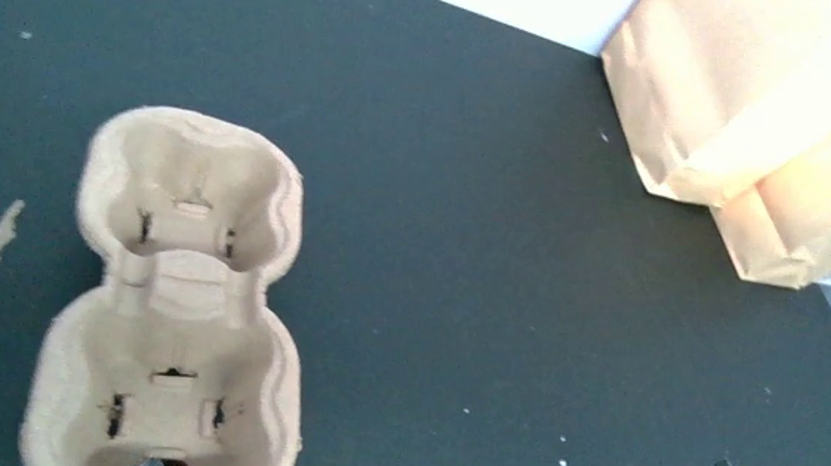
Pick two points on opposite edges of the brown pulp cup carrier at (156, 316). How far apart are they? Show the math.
Real size ≈ 9.6 cm
Edges: (78, 298), (297, 350)
Size in pixels = √((297 − 78)² + (350 − 298)²) = 225 px
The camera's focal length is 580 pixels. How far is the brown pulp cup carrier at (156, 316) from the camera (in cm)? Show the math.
Depth = focal length × real size ÷ size in pixels = 580 × 9.6 ÷ 225 = 24.7 cm
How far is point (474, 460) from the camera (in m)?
0.36
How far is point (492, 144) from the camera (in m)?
0.52
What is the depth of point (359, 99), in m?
0.47
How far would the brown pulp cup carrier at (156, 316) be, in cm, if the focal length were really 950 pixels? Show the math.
Depth = focal length × real size ÷ size in pixels = 950 × 9.6 ÷ 225 = 40.5 cm
